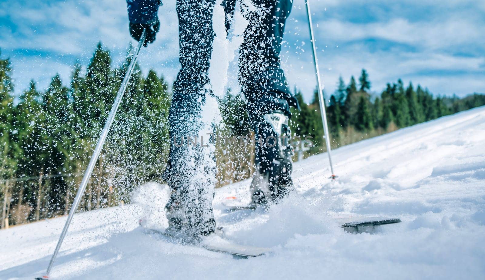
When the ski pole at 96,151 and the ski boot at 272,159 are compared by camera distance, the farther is the ski boot.
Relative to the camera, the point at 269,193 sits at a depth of 5.2 feet.
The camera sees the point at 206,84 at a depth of 4.9 feet.
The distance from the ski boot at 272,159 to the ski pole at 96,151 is 2.4 feet.
